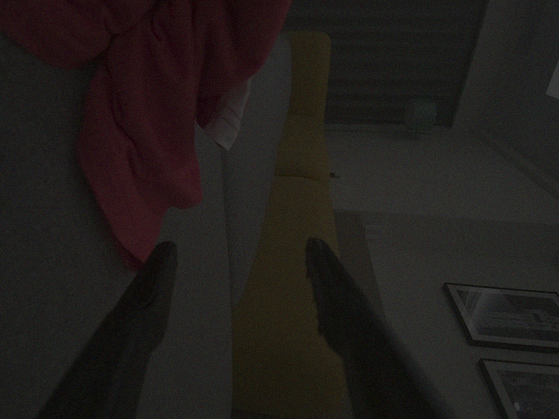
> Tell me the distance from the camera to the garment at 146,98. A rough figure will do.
It's about 14 centimetres away.
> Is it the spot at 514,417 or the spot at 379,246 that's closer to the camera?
The spot at 514,417 sits closer.
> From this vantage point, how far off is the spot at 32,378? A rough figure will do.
12 centimetres or so.
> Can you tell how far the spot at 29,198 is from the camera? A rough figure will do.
Roughly 11 centimetres from the viewpoint.
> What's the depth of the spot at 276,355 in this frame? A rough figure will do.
Estimated at 88 centimetres.
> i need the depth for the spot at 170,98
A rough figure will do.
Maybe 14 centimetres.
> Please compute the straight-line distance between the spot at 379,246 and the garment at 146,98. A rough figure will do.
approx 220 centimetres
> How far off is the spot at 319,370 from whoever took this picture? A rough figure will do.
Depth: 88 centimetres.
